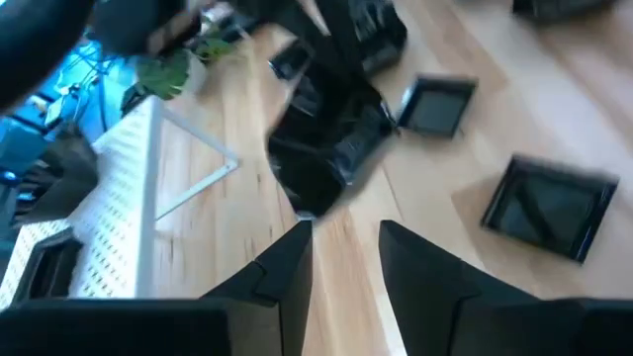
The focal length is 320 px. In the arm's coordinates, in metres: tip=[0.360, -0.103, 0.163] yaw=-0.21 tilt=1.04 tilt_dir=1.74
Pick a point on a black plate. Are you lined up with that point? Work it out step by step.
Black plate: pixel (550, 202)
Going straight down, the gripper lands at: (458, 315)
Error right in the picture ≈ 0.079 m
Error up in the picture ≈ 0.066 m
Picture right, in the arm's axes = (cos(yaw), sin(yaw)) = (cos(-0.21), sin(-0.21)) = (0.978, -0.208)
Picture up, in the arm's axes = (-sin(yaw), cos(yaw)) = (0.208, 0.978)
Move = error right * picture right + error up * picture up = 0.079 * (0.978, -0.208) + 0.066 * (0.208, 0.978) = (0.091, 0.048) m
Target = tip + move = (0.360, -0.103) + (0.091, 0.048) = (0.451, -0.055) m
Distance to move = sqrt(0.091^2 + 0.048^2) = 0.103 m
Lined up (within 0.02 m)? 0.103 >= 0.02, so no
